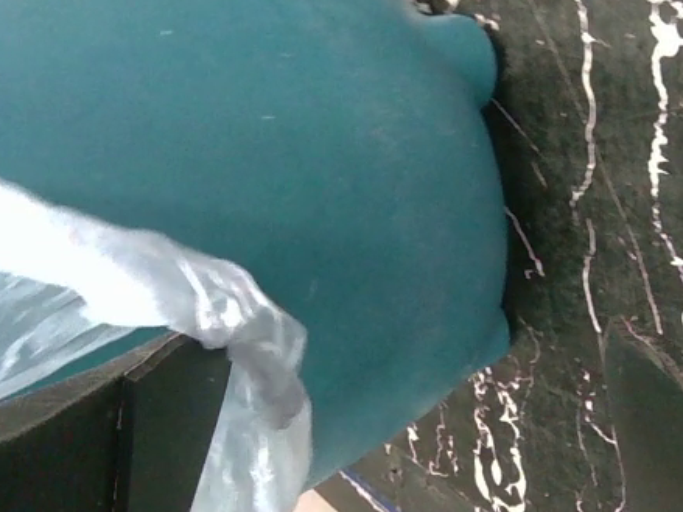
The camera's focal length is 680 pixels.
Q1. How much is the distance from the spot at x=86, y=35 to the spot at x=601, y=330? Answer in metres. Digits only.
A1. 0.189

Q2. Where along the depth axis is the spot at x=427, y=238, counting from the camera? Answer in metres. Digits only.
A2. 0.211

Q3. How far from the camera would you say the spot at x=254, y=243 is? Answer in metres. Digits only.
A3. 0.174

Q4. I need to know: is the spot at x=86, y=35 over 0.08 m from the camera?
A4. yes

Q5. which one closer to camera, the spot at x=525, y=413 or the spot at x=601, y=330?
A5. spot at x=601, y=330

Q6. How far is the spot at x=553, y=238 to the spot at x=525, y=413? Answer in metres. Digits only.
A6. 0.095

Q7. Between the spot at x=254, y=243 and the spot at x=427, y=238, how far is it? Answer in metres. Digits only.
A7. 0.061

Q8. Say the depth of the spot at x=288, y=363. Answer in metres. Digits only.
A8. 0.157

